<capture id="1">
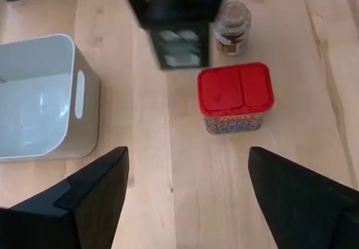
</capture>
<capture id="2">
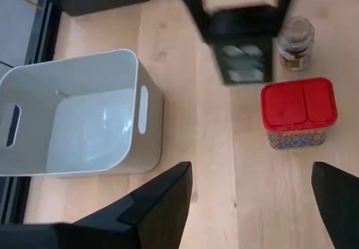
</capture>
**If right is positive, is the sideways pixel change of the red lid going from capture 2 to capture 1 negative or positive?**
Negative.

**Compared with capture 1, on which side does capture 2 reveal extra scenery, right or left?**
Left.

